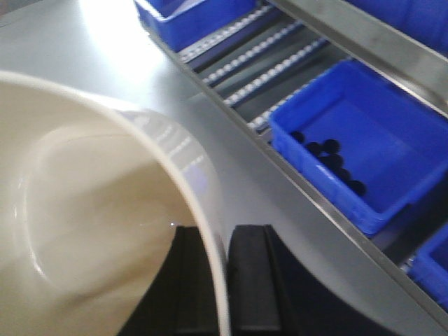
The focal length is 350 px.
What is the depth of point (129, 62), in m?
1.85
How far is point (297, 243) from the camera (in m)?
1.15
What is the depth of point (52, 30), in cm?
210.1
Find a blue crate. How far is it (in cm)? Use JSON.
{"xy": [393, 138], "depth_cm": 100.8}
